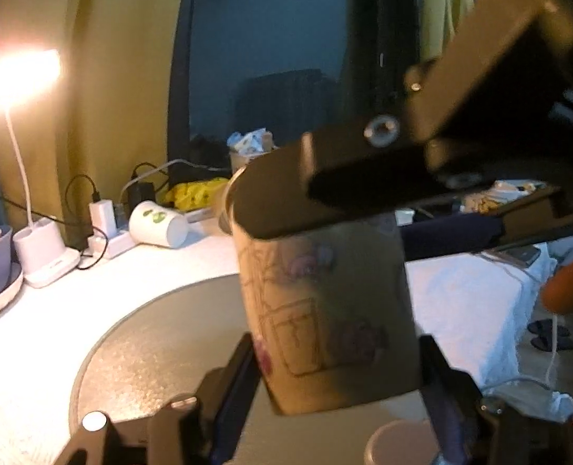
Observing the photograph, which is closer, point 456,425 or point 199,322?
point 456,425

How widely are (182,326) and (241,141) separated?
44.6 cm

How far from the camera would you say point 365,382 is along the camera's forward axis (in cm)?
8.9

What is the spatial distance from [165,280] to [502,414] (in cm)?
39.9

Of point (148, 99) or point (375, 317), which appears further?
point (148, 99)

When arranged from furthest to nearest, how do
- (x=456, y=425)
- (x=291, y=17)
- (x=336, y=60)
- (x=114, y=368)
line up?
(x=336, y=60) > (x=291, y=17) > (x=114, y=368) > (x=456, y=425)

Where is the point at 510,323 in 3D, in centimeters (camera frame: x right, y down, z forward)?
(24.6, 9.8, 28.3)

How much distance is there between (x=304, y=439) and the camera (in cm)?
17.7

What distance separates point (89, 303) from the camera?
1.121 feet

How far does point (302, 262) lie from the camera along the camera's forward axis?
0.095 m

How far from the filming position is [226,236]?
1.749 feet

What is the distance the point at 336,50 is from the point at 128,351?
3.497ft

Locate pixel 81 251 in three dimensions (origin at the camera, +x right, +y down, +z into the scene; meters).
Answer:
(-0.369, 0.024, 0.490)

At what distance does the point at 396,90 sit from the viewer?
1105 millimetres

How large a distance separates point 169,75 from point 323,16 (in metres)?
0.609

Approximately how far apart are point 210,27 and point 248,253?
0.708 meters

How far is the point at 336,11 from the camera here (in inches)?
35.21

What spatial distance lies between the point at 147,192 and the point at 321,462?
519 mm

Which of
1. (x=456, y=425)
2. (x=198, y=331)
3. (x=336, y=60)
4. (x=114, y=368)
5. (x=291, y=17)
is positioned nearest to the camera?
(x=456, y=425)

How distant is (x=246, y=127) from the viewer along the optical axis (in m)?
0.797

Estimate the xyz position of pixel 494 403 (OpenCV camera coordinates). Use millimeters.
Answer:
(58, 49, 68)

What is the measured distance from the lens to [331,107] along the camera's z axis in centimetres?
105.5

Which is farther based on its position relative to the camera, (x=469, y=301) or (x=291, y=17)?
(x=291, y=17)
